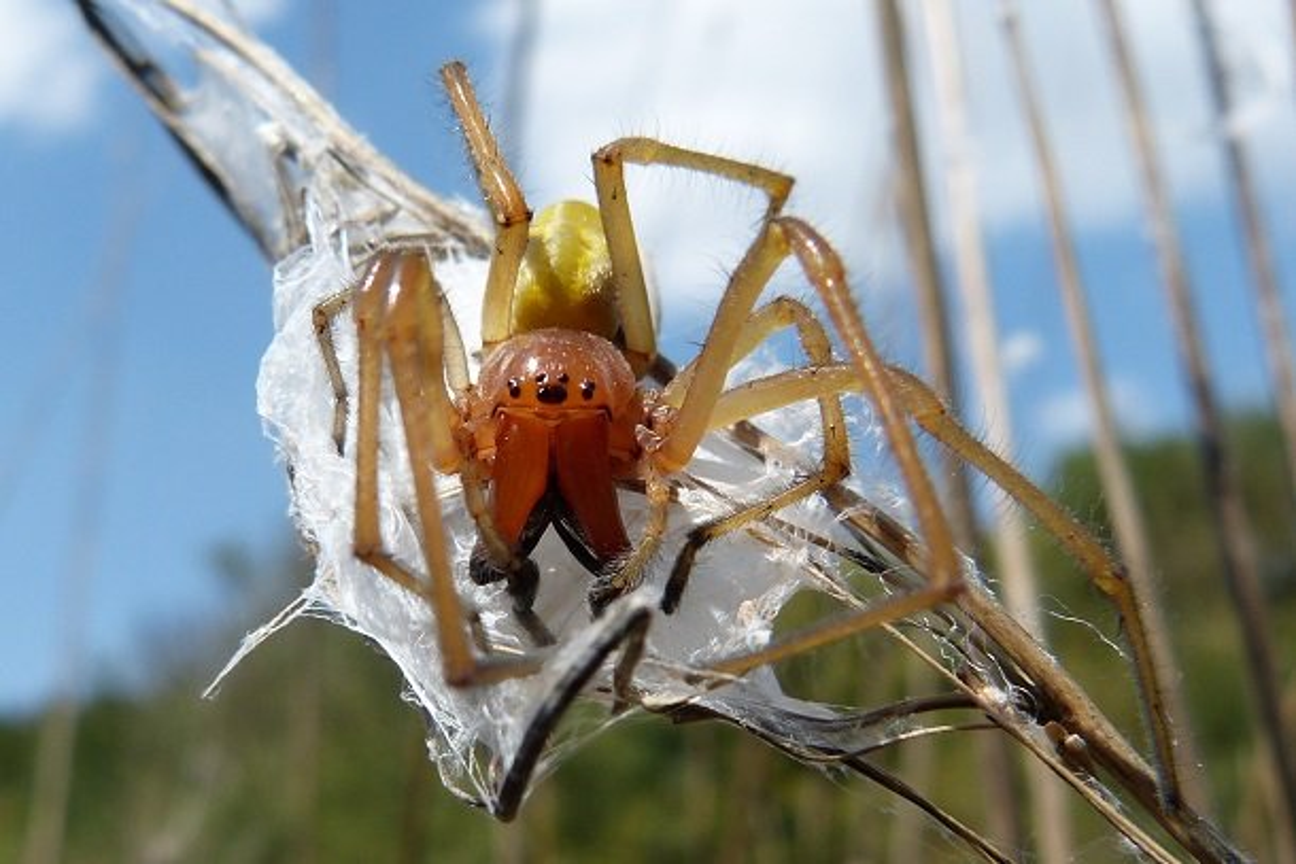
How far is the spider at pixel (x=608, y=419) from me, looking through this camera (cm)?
6.1 centimetres
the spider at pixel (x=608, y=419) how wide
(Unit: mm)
22 millimetres
